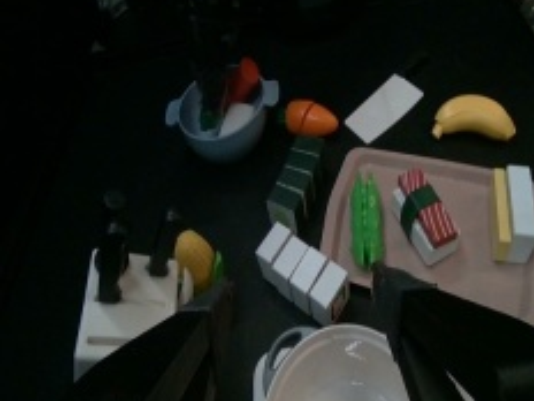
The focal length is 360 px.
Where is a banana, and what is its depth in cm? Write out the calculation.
Pixel: (473, 114)
Opposite edges: (436, 117), (509, 117)
Span in pixels = 509 - 436 = 73 px
True span: about 9.2 cm
Depth = focal length * true span / span in pixels = 360 * 9.2 / 73 = 45.4 cm
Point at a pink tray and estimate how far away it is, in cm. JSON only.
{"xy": [461, 284], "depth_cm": 39.8}
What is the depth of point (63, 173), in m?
0.594
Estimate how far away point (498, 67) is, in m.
0.552
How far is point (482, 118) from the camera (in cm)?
47.8
